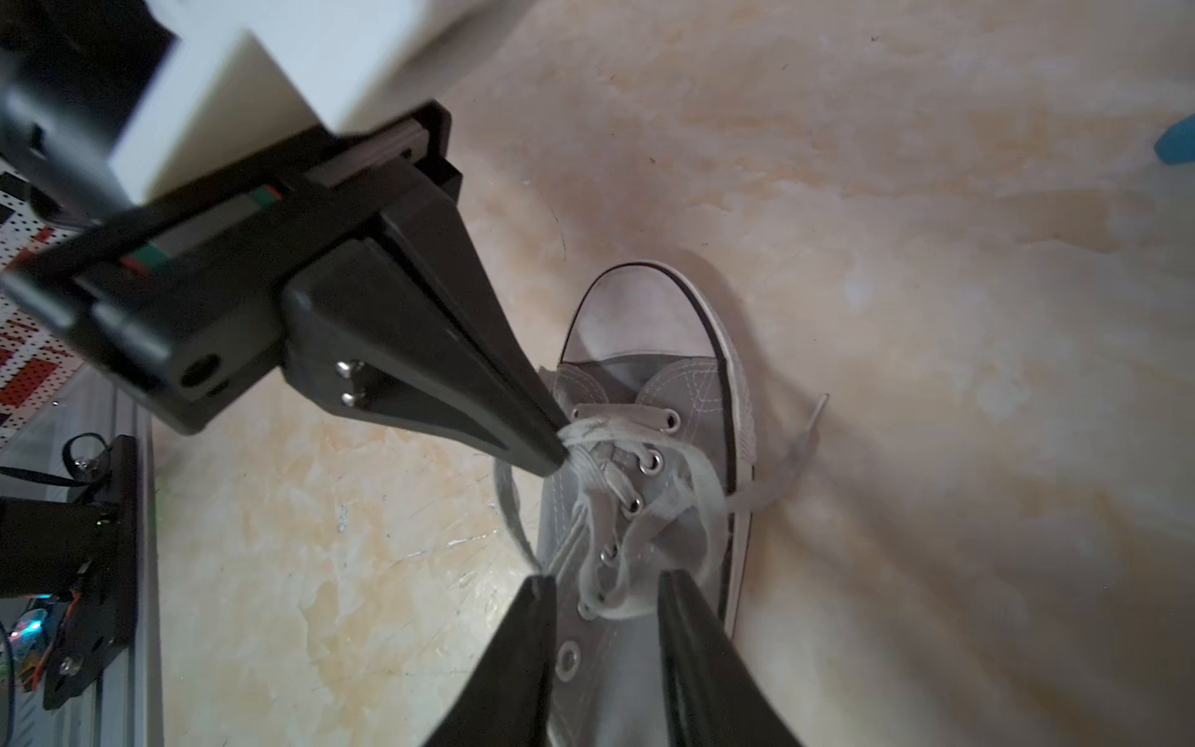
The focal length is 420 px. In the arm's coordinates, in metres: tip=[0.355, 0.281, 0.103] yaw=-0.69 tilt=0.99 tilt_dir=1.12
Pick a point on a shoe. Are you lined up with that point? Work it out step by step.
Shoe: pixel (645, 382)
Spot straight below the gripper: (653, 606)
Gap right in the picture ≈ -0.001 m
Gap up in the picture ≈ 0.077 m
Picture right, in the arm's axes = (cos(yaw), sin(yaw)) = (cos(-0.69), sin(-0.69)) = (0.771, -0.637)
Picture up, in the arm's axes = (-sin(yaw), cos(yaw)) = (0.637, 0.771)
Move = gap right × picture right + gap up × picture up = -0.001 × (0.771, -0.637) + 0.077 × (0.637, 0.771) = (0.048, 0.060) m
Target = tip + move = (0.355, 0.281) + (0.048, 0.060) = (0.403, 0.341) m
Length of the move = √(0.048² + 0.060²) = 0.077 m
Lined up (within 0.02 m)? 0.077 ≥ 0.02, so no
